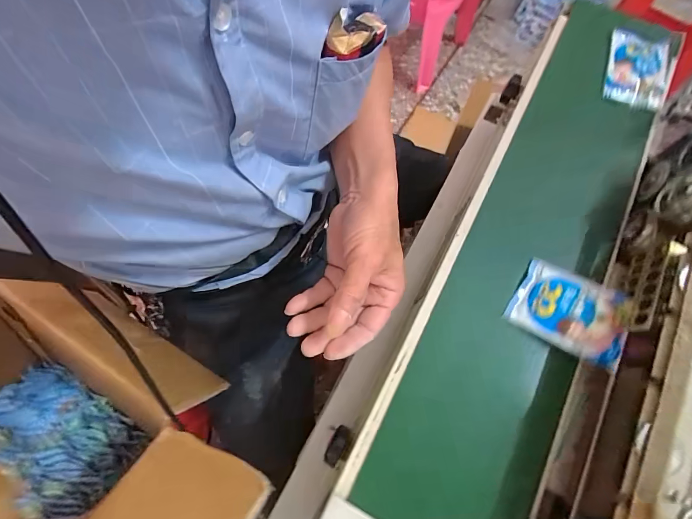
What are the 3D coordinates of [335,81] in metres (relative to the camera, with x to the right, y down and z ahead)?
(-0.007, -0.128, 0.254)

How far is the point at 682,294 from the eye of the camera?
0.28 meters

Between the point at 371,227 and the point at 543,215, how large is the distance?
0.890 feet

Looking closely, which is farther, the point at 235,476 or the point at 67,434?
the point at 67,434

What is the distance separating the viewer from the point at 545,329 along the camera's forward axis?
0.33m

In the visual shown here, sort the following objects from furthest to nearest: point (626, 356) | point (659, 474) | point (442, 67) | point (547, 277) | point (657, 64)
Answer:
1. point (442, 67)
2. point (657, 64)
3. point (547, 277)
4. point (626, 356)
5. point (659, 474)

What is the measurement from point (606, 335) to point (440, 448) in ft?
0.67

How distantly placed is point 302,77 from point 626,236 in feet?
1.21

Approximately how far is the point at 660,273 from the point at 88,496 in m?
0.64

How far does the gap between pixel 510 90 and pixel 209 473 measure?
1.895 ft

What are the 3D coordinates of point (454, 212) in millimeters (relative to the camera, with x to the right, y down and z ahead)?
(151, -66, 487)

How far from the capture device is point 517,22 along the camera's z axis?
155.1cm

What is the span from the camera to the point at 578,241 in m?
0.38

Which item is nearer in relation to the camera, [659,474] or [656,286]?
[659,474]

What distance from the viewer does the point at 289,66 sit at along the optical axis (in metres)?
0.22

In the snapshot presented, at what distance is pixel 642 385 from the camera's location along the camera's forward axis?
0.27 metres

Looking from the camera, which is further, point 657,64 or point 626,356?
point 657,64

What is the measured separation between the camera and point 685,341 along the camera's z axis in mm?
261

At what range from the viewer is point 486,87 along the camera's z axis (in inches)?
39.33

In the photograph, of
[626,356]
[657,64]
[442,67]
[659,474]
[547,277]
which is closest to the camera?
[659,474]

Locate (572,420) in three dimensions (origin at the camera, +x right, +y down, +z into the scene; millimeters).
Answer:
(201, 143, 311)

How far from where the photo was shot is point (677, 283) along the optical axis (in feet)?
0.93

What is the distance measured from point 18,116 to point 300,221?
223mm
